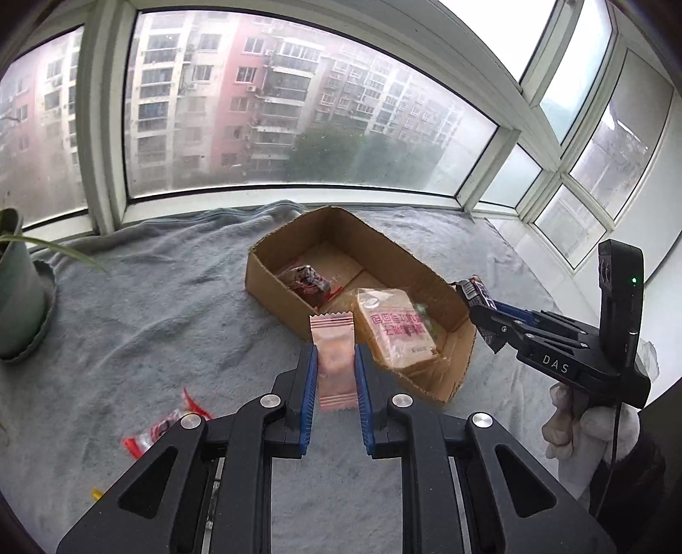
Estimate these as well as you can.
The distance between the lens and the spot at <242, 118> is 30.2cm.
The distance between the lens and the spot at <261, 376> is 23.5cm.
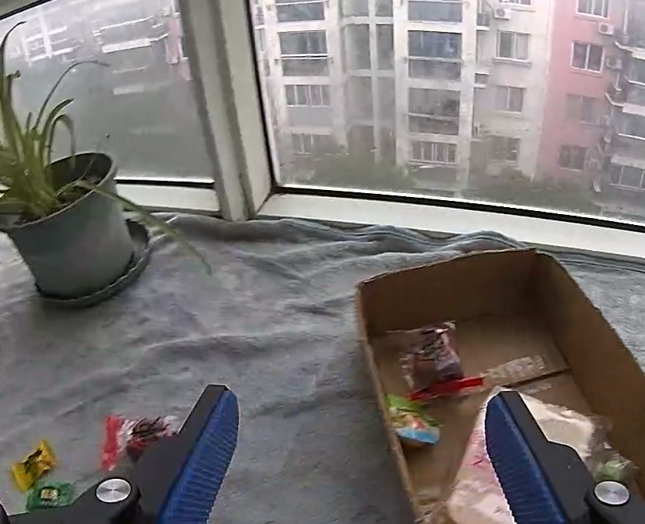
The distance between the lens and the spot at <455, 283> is 37.7cm.
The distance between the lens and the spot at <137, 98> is 54.3cm.
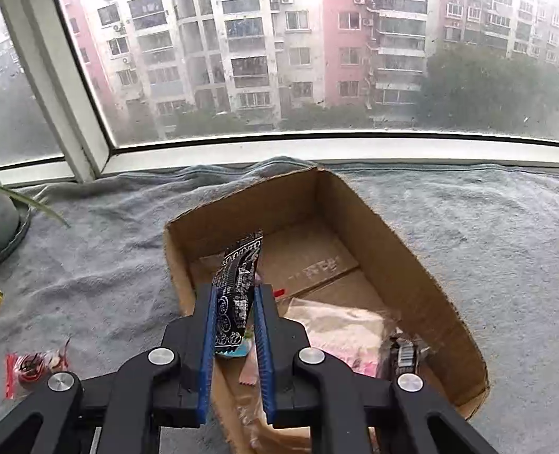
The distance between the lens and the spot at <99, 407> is 6.0cm.
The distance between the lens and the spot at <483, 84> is 35.1cm.
